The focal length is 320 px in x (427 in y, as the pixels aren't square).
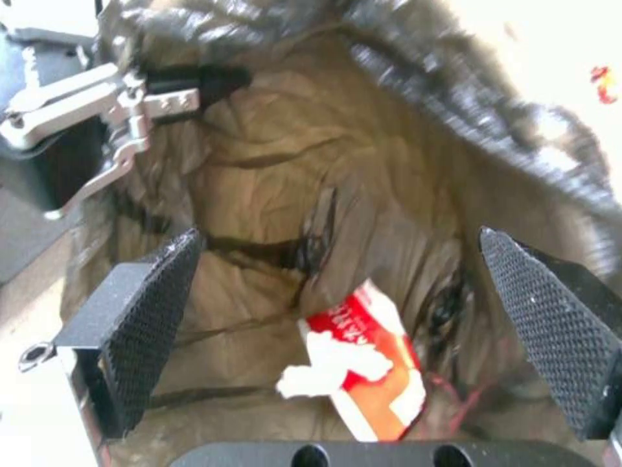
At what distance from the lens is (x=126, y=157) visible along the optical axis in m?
0.194

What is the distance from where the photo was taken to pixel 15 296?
0.748 metres

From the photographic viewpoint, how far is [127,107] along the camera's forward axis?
0.183m

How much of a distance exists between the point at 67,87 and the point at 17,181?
43mm

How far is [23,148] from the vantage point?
0.149 meters

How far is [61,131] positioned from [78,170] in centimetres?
1.8

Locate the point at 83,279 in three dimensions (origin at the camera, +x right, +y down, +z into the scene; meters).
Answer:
(-0.153, 0.024, 0.210)

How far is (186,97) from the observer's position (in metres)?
0.203

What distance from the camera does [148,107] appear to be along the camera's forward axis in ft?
0.631

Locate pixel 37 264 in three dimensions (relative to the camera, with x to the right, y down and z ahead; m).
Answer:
(-0.674, 0.060, 0.765)

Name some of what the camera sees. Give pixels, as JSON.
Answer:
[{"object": "red-and-white wrapper", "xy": [382, 383]}]

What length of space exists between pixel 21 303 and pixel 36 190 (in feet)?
2.612

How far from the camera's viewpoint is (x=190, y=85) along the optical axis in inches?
8.01

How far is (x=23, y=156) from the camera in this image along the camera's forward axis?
149 millimetres

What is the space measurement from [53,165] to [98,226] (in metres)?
0.062
